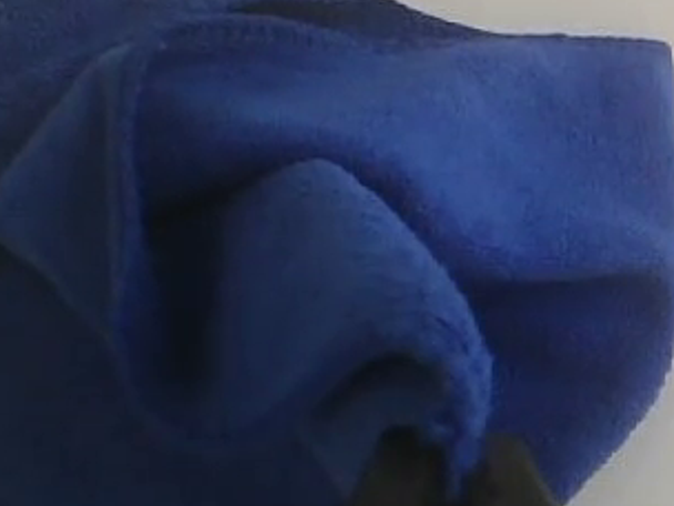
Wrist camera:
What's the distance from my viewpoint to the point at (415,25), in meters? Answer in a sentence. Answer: The camera sees the point at (415,25) at a depth of 0.283 m.
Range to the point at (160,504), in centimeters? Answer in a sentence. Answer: From where the picture was taken, the point at (160,504) is about 20.6 cm away.
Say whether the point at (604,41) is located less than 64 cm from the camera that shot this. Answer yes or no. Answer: yes
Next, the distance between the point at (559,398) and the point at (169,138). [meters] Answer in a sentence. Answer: The point at (169,138) lies at a distance from the point at (559,398) of about 0.102 m.
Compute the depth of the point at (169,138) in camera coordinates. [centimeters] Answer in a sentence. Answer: The point at (169,138) is at a depth of 20.7 cm.
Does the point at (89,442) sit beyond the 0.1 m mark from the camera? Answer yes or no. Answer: yes
